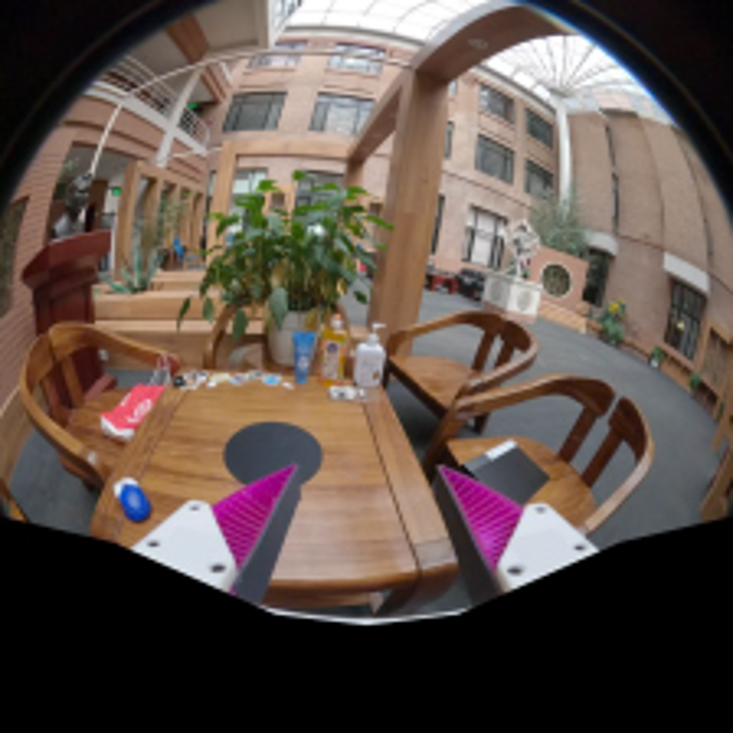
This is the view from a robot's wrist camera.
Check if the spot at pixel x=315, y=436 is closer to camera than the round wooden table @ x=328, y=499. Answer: No
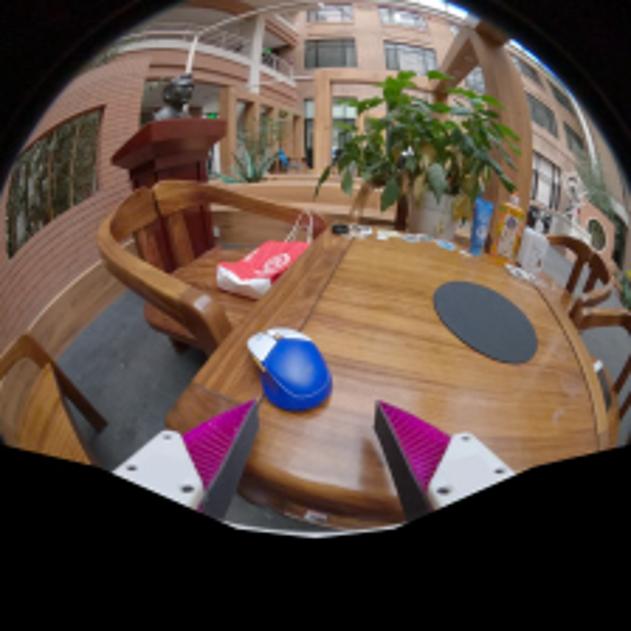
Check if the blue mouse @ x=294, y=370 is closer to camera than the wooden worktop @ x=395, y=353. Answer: Yes
